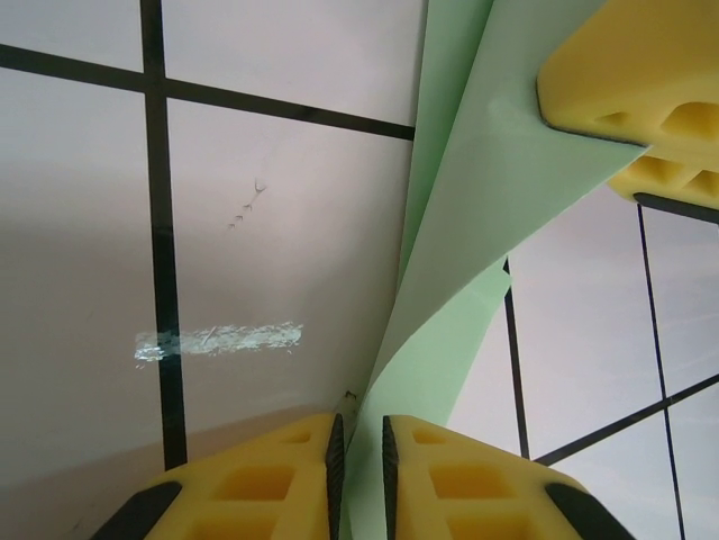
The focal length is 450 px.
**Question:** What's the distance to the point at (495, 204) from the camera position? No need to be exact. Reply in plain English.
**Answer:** It's roughly 96 millimeters from the lens.

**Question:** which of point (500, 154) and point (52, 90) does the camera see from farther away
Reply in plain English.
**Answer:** I'd go with point (500, 154).

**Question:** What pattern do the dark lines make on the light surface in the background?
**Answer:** They form a grid, dividing the surface into tiles.

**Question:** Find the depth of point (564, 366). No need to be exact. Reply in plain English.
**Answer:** Roughly 152 millimeters.

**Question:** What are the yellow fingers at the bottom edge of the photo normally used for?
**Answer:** They are used for gripping and picking up objects.

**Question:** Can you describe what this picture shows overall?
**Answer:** Yellow gripper fingers with dark tips reach in from the bottom edge, and more yellow parts with hollow openings appear at the upper right. A thin, pale green sheet-like material runs through the middle, bent or folded over itself. Behind it is a surface of light tiles separated by dark lines.

